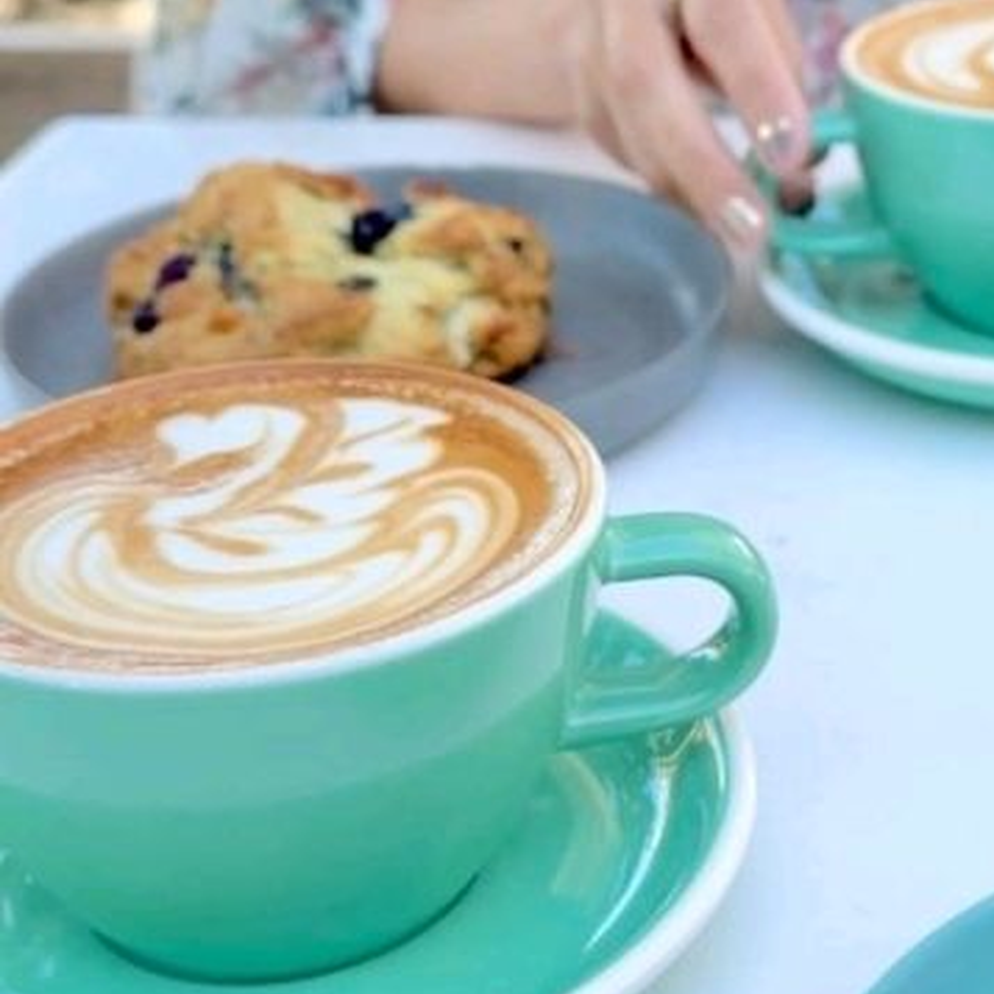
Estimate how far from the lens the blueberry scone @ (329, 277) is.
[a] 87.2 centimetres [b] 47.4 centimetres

a

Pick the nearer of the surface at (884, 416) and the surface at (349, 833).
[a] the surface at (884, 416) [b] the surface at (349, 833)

b

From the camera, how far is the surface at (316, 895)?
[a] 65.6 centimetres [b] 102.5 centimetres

a

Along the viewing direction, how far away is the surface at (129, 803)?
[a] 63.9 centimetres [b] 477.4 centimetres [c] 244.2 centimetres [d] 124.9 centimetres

a

